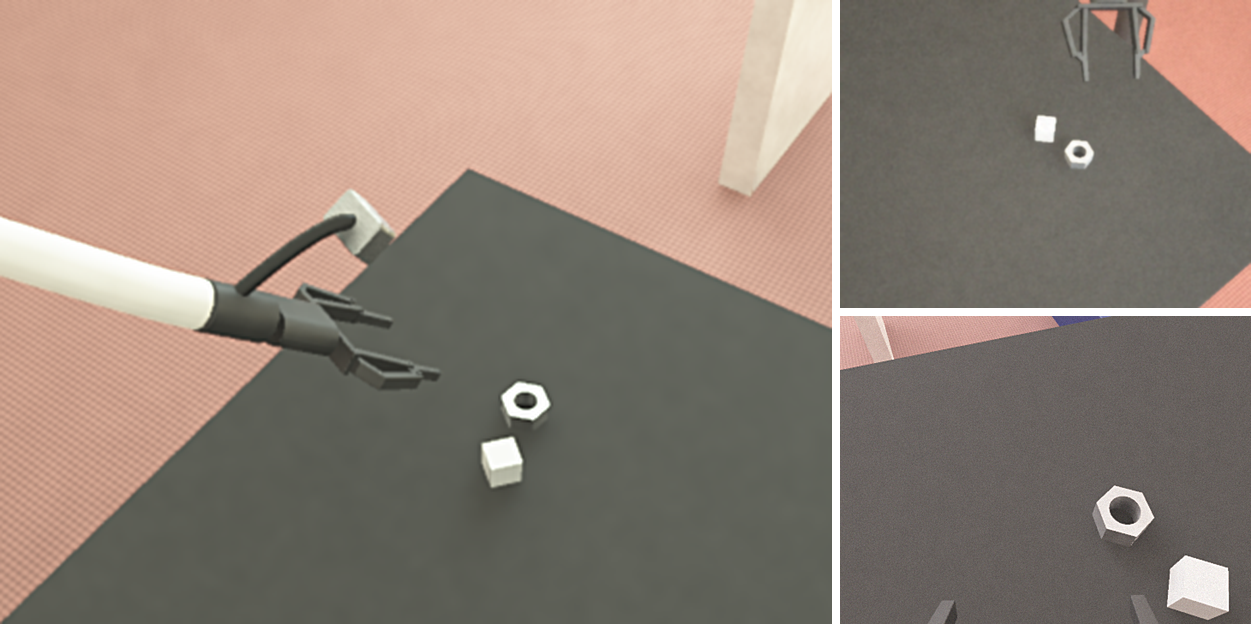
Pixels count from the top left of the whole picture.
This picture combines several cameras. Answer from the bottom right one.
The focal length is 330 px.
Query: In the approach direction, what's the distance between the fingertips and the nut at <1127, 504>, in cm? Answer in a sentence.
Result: The approach-axis offset between the TCP and the nut at <1127, 504> is 12.2 cm.
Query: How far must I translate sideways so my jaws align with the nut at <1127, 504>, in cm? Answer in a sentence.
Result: Seen from the wrist camera, the nut at <1127, 504> is offset from the fingertips by 6.4 cm right.
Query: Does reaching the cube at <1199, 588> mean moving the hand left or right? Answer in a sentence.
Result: With respect to the fingers, the cube at <1199, 588> is located on the right.
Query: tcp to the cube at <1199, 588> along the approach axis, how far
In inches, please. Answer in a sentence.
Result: Ignoring sideways offset, the cube at <1199, 588> is ahead of the fingertips along the tool axis by 2.3 in.
